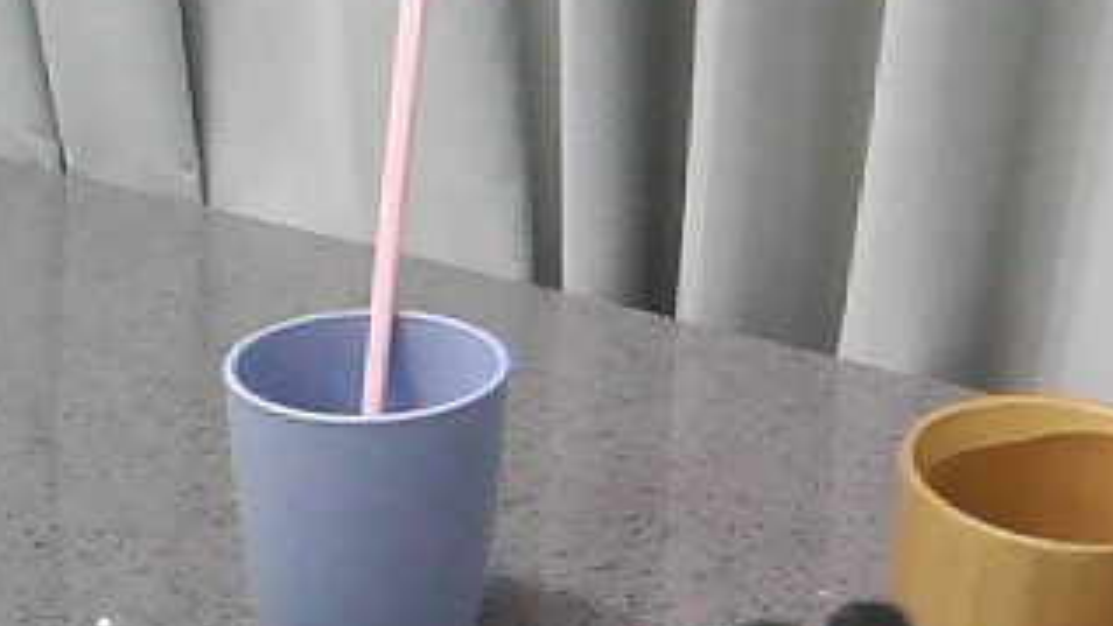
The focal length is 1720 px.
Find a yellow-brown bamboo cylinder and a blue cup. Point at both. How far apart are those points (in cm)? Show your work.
Yellow-brown bamboo cylinder: at (1065, 561), depth ≈ 37.0 cm
Blue cup: at (365, 508), depth ≈ 46.3 cm
Offset across the image ≈ 17.4 cm
Depth offset = 46.3 − 37.0 = 9.3 cm
Straight-line distance = √(offset across the image² + depth offset²) = √(17.4² + 9.3²) = 19.7 cm
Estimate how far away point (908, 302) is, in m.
0.778
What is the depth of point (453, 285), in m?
0.841
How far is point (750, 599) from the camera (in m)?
0.585
